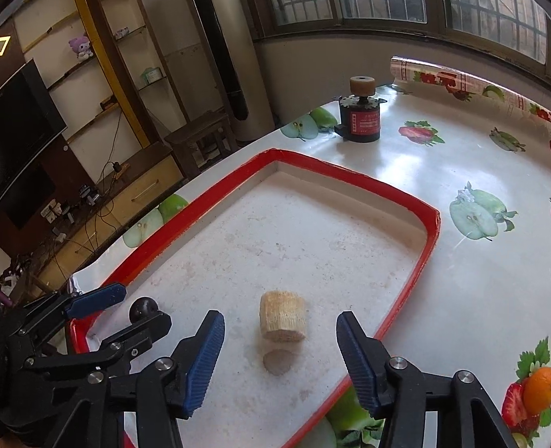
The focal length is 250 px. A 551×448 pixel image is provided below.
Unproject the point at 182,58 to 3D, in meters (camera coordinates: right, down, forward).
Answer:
(-0.771, -1.409, 1.611)

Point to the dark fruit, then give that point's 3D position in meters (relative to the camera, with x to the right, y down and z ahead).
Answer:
(143, 307), at (-0.110, 0.066, 0.174)

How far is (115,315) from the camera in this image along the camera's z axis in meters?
0.20

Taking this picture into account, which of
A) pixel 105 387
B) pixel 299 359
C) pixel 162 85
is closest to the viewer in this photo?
pixel 105 387

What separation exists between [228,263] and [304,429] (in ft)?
0.50

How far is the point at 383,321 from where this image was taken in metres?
0.14

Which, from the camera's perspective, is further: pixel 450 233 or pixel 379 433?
pixel 450 233

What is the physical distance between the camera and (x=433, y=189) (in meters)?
0.23

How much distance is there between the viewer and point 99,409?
4.3 cm

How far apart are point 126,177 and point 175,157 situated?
1.273ft

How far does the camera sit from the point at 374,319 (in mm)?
156

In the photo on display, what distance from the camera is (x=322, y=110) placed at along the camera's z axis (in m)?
0.36

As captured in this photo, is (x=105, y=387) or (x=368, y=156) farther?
(x=368, y=156)

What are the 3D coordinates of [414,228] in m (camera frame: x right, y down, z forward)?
(0.127, 0.001, 0.199)

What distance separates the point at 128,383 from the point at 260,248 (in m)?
0.17

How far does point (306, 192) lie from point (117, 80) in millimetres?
1905

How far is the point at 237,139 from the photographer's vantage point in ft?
6.69

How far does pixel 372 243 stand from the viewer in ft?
0.66
